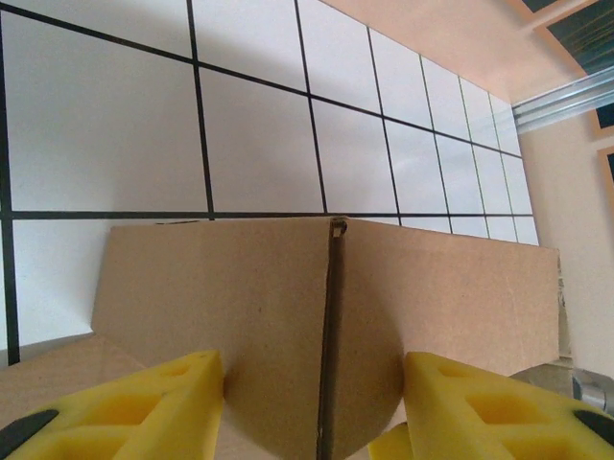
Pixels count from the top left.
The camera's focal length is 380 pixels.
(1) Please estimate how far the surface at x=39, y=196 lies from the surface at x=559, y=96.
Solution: about 72.3 centimeters
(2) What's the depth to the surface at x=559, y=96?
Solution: about 61.1 centimeters
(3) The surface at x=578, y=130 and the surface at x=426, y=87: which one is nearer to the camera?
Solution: the surface at x=426, y=87
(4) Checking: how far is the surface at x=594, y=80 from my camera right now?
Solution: about 57.5 centimeters
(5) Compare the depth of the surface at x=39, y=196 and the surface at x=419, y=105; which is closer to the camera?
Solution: the surface at x=39, y=196
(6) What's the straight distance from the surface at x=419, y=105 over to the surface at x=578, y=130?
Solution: about 36.8 centimeters
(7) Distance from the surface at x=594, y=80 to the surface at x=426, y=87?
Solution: about 32.9 centimeters
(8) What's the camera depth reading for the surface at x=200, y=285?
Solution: about 11.3 centimeters
